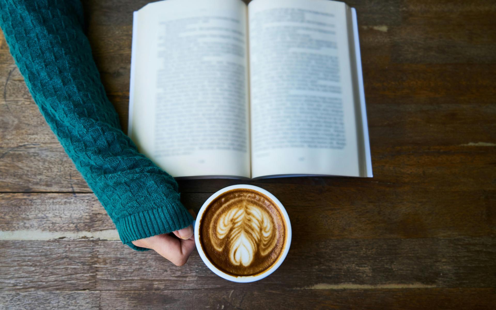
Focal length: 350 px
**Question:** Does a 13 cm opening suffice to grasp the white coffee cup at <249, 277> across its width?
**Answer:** Yes

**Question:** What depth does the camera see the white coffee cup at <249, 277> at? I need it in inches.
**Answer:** Roughly 13.5 in from the viewpoint.

